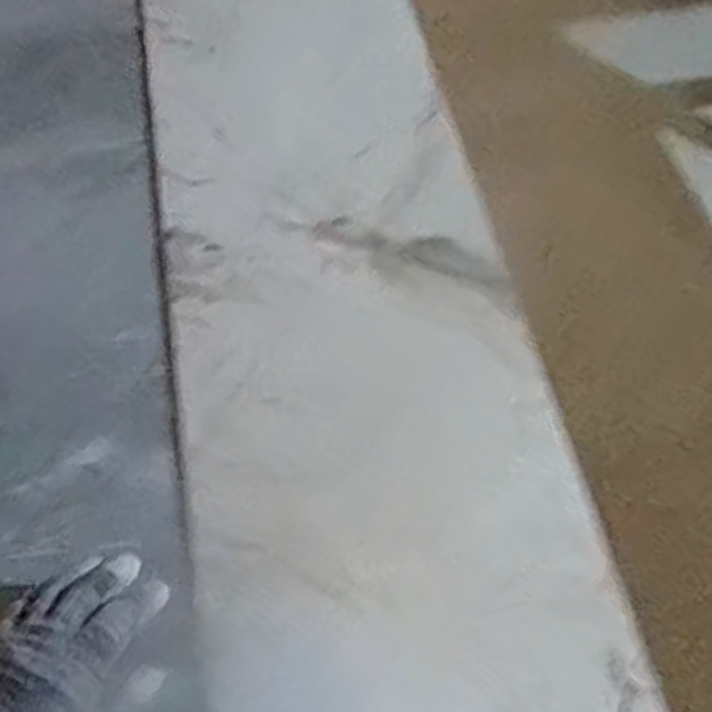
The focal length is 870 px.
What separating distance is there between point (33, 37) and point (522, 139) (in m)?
1.750

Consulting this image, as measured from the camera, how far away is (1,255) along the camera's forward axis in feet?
2.445

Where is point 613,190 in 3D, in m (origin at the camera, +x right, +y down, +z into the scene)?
(0.645, -0.425, 2.316)

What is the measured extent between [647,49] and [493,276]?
1737mm

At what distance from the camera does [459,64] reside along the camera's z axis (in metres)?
2.504

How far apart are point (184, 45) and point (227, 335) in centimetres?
36.3

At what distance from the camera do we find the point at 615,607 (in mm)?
603

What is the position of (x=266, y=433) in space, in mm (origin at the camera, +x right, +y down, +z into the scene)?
(-70, 59, 660)

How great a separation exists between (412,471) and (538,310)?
186.8 centimetres

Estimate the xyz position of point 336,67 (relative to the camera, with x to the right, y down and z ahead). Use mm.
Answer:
(-22, -287, 863)

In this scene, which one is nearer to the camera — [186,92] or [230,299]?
[230,299]

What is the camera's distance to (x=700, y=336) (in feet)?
7.080

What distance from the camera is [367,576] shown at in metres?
0.610

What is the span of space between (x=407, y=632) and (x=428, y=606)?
23 millimetres

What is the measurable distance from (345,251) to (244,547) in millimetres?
283

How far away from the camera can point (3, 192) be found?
0.782m

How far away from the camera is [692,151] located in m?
2.118

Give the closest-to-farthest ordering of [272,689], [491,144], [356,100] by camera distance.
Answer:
[272,689]
[356,100]
[491,144]

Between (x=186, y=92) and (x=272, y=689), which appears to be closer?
(x=272, y=689)

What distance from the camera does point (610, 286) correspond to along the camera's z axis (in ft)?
7.683

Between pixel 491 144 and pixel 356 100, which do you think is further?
pixel 491 144

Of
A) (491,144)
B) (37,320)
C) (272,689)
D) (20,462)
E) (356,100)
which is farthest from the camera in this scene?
(491,144)

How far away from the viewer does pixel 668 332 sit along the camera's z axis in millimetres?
2227
